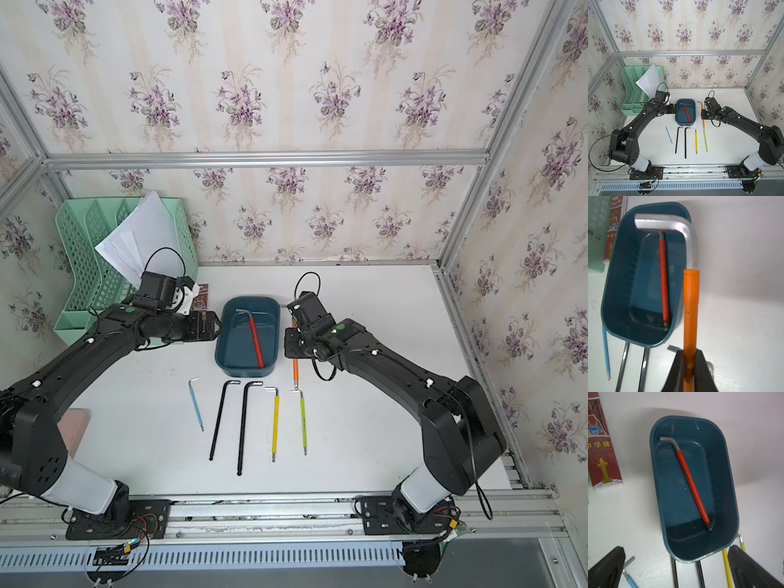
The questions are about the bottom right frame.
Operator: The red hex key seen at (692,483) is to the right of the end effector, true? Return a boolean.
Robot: true
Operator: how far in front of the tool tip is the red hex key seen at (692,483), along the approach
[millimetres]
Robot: 176 mm from the fingertips.
